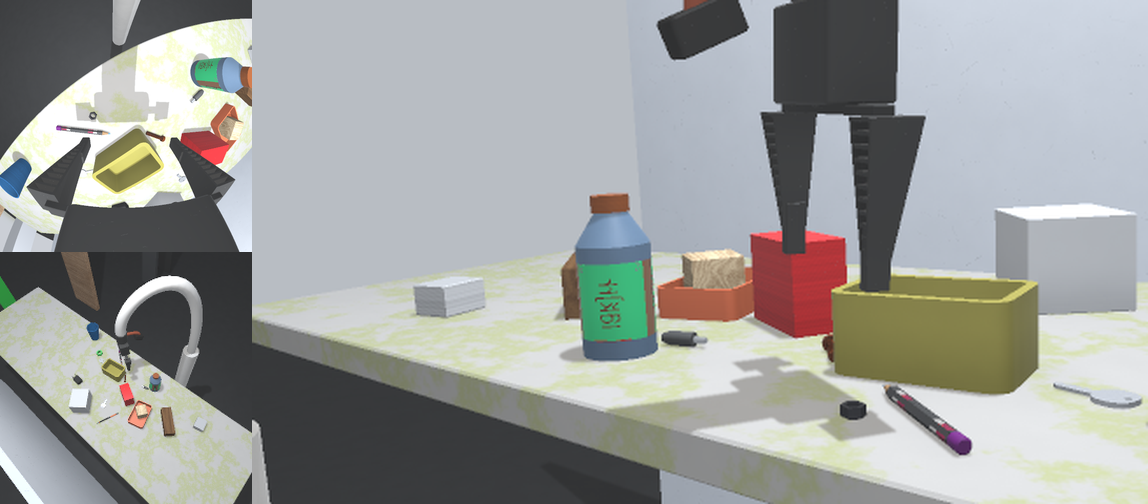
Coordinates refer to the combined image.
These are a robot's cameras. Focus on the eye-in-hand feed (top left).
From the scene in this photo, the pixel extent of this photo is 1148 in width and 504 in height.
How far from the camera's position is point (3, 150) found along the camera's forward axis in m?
0.85

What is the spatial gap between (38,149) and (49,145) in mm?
40

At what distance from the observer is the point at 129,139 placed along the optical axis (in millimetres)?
211

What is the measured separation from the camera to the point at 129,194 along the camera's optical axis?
305 millimetres

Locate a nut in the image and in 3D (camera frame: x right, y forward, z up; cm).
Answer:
(92,117), at (-6.1, 21.0, 1.5)

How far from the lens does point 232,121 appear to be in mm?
205

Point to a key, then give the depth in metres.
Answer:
(85, 172), 0.256 metres

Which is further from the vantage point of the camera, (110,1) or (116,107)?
(110,1)

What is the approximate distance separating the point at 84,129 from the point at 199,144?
222mm

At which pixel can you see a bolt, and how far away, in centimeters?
(156, 136), 23.1 centimeters

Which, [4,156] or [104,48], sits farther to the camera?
[104,48]

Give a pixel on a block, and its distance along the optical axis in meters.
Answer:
[206, 145], 0.191 meters

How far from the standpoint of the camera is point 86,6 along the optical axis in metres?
0.52

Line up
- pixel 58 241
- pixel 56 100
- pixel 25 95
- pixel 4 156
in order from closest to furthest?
1. pixel 58 241
2. pixel 56 100
3. pixel 4 156
4. pixel 25 95

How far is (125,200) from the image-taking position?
317mm

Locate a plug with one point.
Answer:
(197, 95)

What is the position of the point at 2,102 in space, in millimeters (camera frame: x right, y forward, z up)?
(-1178, 678, 224)

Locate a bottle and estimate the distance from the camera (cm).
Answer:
(222, 74), 12.1 cm

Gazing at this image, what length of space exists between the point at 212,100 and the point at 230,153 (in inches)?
9.91

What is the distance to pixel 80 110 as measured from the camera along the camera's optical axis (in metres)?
0.21

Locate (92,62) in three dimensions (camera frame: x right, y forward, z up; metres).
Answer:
(-0.227, 0.706, 0.429)

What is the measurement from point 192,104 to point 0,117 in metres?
1.50

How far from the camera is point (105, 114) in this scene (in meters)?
0.21
